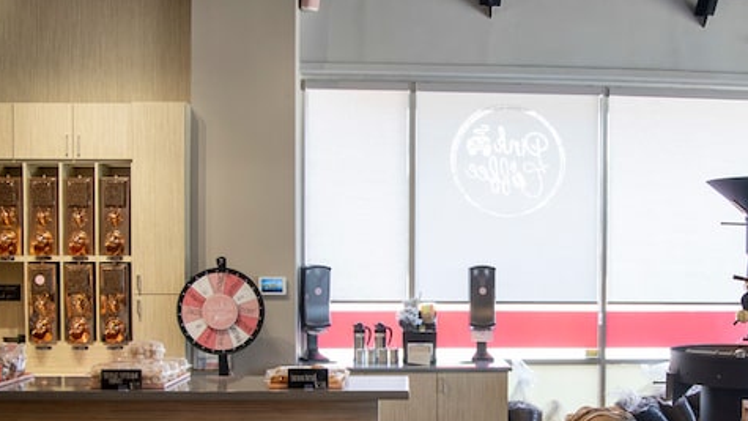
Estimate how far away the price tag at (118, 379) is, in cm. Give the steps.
Edge pixels: (99, 379), (143, 379)
Actual span ≈ 14.3 cm
Span in the image = 143 - 99 = 44 px
Focal length ≈ 830 px
Depth = focal length · actual span / span in the image = 830 · 14.3 / 44 = 269.8 cm
